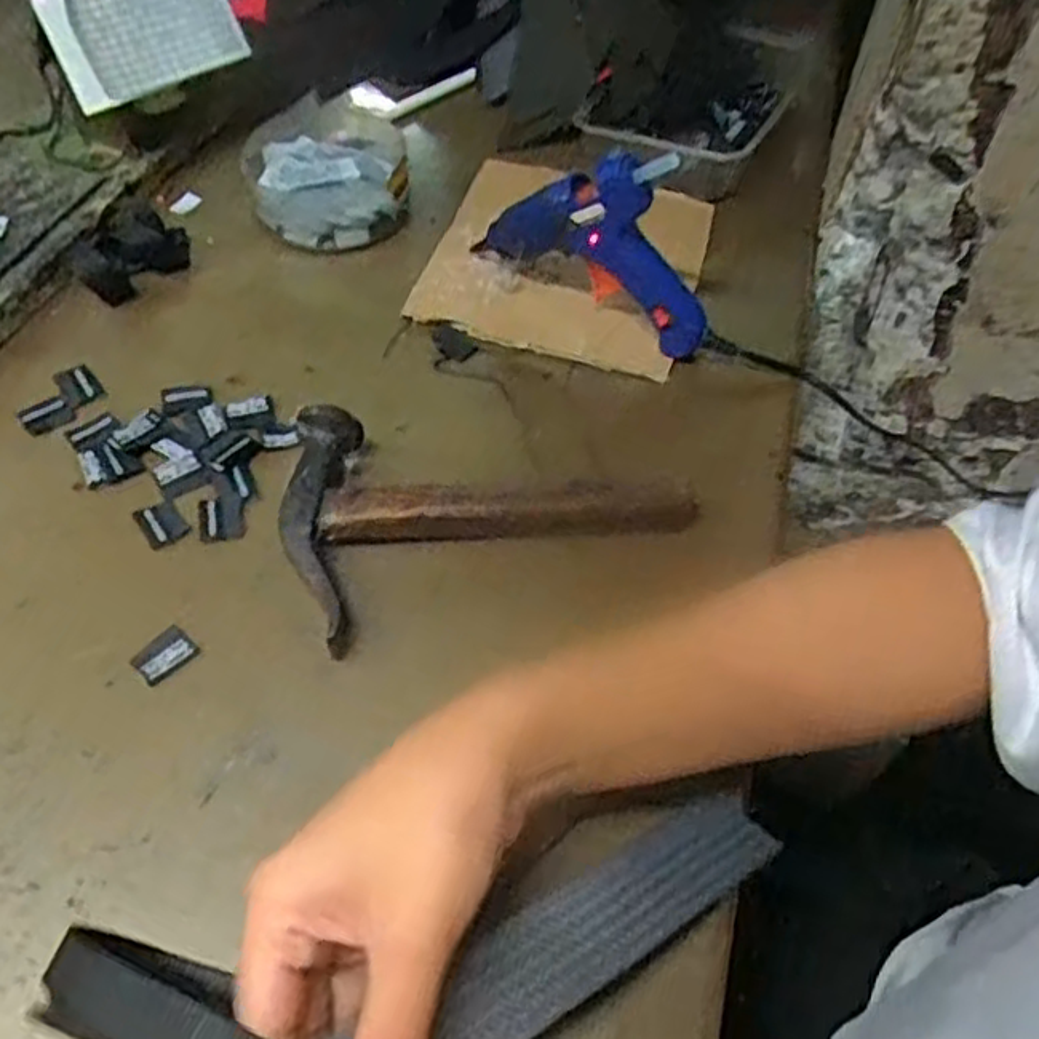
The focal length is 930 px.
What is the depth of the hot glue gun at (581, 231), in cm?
49.0
